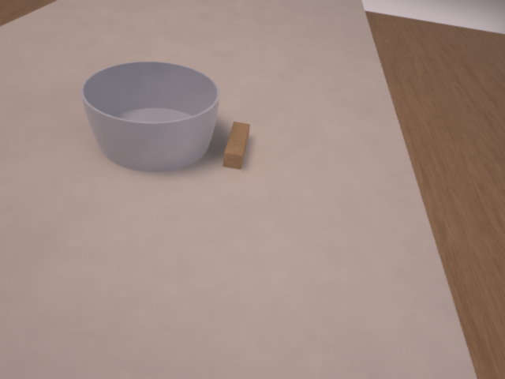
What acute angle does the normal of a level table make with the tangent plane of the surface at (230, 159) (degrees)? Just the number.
0
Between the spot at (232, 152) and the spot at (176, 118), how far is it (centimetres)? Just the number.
10.8
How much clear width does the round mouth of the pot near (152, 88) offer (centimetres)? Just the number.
13.7
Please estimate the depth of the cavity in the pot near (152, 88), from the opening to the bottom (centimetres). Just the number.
5.8
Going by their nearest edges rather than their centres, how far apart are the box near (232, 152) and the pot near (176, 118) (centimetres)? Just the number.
1.9
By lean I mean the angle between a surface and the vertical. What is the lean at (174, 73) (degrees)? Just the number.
3
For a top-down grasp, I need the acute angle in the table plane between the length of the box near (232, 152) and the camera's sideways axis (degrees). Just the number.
83
